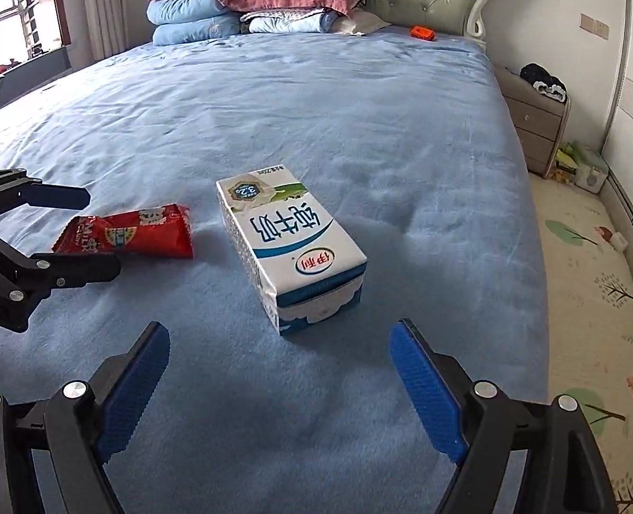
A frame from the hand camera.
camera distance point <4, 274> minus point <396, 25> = -124.0 centimetres
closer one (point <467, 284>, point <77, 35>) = Point <467, 284>
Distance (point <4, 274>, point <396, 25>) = 182.6 centimetres
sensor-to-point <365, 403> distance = 14.8 centimetres
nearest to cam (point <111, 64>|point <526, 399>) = Point <526, 399>
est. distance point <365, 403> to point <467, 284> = 11.0 centimetres
